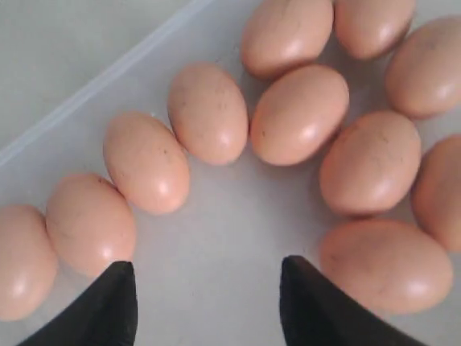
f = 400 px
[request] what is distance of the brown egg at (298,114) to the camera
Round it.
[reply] 19 centimetres
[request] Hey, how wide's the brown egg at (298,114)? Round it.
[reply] 6 centimetres
